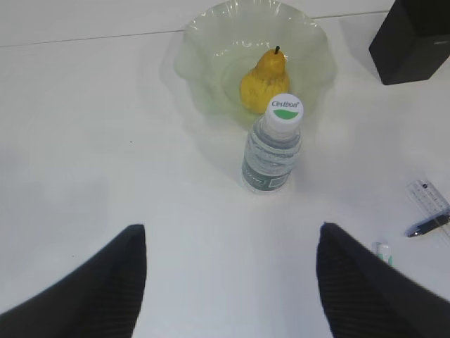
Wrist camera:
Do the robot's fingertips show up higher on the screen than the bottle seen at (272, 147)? no
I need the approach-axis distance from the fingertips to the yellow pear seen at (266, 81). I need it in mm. 348 mm
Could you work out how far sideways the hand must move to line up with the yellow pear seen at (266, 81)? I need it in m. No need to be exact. right: 0.05 m
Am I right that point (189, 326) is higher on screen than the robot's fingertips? no
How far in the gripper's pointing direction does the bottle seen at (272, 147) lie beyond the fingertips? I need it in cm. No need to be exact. 21 cm
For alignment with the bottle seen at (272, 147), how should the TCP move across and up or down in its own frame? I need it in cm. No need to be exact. right: 4 cm, then down: 4 cm
